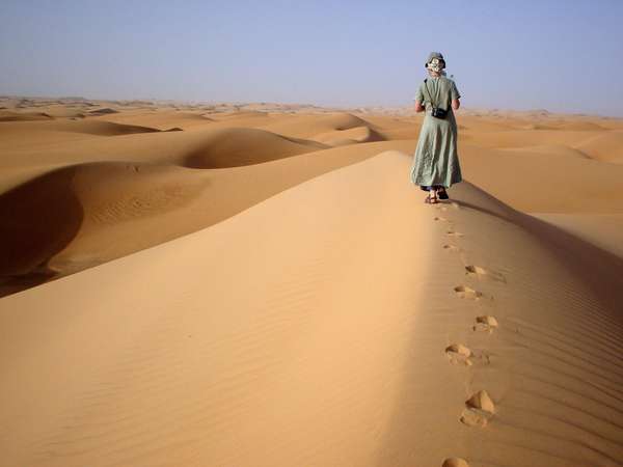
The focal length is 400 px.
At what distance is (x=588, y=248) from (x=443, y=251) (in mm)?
4886

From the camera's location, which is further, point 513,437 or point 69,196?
point 69,196

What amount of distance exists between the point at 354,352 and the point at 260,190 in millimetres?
11731

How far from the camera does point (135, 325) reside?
4688 mm

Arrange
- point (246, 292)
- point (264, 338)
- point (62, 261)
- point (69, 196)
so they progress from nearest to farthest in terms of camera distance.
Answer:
point (264, 338), point (246, 292), point (62, 261), point (69, 196)

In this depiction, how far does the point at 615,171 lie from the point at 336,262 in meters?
17.0

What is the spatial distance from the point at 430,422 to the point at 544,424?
0.58 metres

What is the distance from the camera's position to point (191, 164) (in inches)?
831

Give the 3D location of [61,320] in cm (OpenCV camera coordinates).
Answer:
(-343, 119, 555)

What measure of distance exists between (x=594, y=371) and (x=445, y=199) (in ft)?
11.9

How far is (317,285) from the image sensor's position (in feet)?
13.6

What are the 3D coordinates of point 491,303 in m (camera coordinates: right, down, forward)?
(1.39, 0.54, 3.12)

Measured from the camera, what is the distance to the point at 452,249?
13.3 feet

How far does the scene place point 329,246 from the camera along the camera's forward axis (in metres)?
4.95

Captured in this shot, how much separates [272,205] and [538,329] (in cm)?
570

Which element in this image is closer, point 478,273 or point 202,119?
point 478,273

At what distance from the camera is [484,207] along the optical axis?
634 cm

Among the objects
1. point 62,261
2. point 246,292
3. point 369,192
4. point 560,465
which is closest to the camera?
point 560,465

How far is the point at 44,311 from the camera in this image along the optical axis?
5984 mm

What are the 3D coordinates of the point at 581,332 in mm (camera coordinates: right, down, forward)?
(2056, 754, 3074)

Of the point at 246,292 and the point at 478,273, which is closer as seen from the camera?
the point at 478,273

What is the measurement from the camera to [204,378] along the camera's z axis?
10.9 feet

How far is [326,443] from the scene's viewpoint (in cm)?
215
